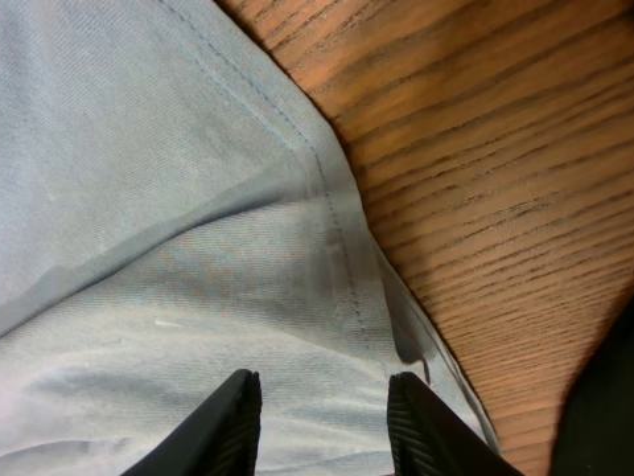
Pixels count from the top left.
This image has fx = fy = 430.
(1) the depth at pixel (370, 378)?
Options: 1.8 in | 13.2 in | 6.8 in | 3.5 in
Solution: 6.8 in
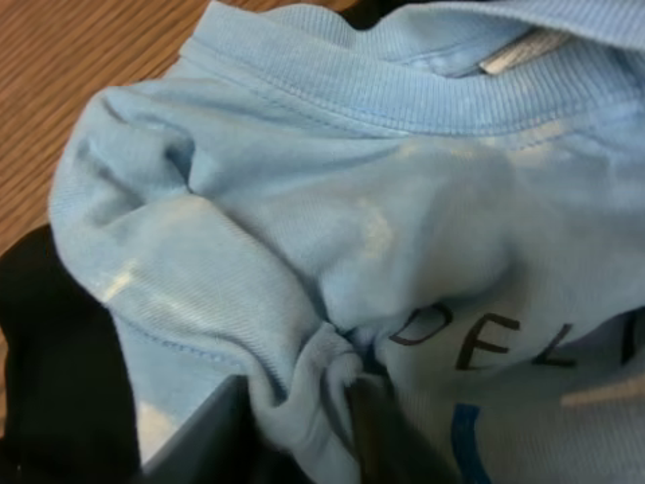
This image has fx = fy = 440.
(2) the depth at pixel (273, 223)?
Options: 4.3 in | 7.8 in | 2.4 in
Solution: 4.3 in
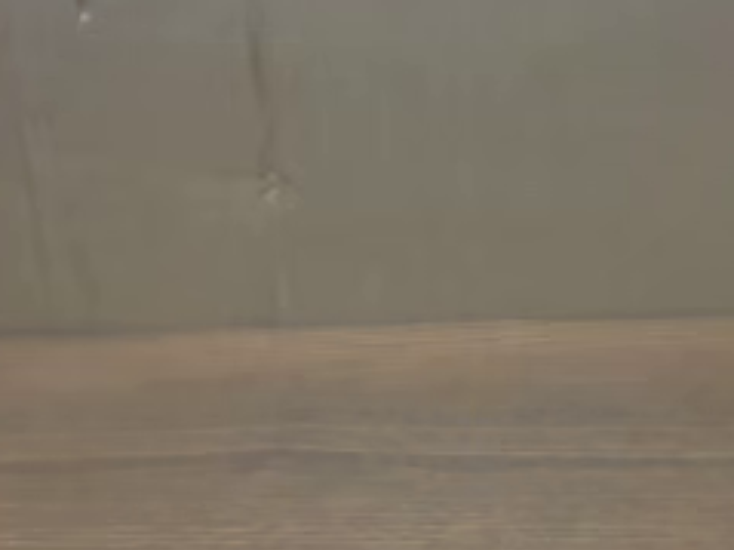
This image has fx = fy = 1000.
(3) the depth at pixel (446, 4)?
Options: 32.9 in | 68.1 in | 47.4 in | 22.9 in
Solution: 22.9 in
